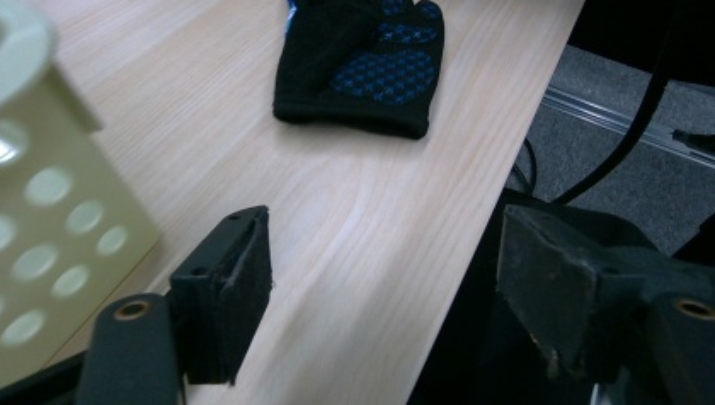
- Camera-to-point x=276, y=312 range? (Unit: inches) Round it. Digits only.
= 5
- Please compare point x=632, y=104 and point x=361, y=332 and say which is nearer to the camera.
= point x=361, y=332
- Looking at this photo, what's the depth of point x=336, y=19? (Unit: inches) Round it. Digits only.
= 8
- Please compute the straight-line distance between point x=276, y=312 and point x=680, y=113. (Unit: inches) Round it. Digits only.
= 58
- What is the distance between the camera and point x=9, y=172? (Unit: inches) Round it. Digits only.
= 3
- Is point x=34, y=189 nearer to the point the photo was taken from than point x=680, y=113?
= Yes.
